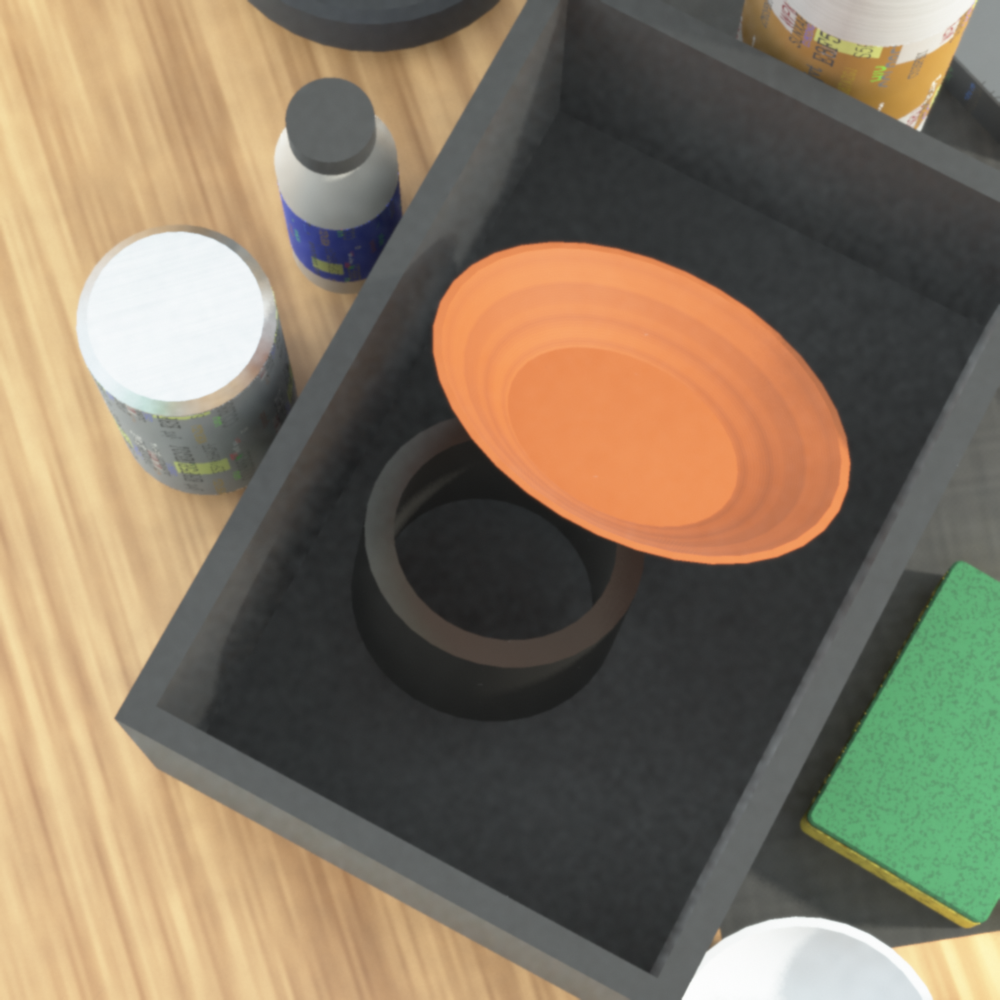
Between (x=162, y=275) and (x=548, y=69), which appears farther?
(x=548, y=69)

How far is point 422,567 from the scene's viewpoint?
101.6 cm

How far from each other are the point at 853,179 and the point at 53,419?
1.005 feet

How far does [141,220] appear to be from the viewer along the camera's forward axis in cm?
104.8

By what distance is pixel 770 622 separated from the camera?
1012 mm

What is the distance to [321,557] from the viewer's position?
101.6 centimetres

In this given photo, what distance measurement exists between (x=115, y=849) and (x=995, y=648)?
12.67 inches

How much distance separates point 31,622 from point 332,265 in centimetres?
17.0

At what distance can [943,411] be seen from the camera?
1005mm

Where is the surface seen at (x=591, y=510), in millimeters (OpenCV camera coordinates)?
(29, 3, 878)

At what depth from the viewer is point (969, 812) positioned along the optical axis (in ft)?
3.19

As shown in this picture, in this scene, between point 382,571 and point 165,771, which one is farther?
point 165,771

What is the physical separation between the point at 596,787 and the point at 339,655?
0.343 ft

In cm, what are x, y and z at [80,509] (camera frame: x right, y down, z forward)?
(-15.4, 0.4, 102.3)

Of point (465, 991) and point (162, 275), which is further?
point (465, 991)

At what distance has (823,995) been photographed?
98.0 cm

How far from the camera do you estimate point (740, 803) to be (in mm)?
964
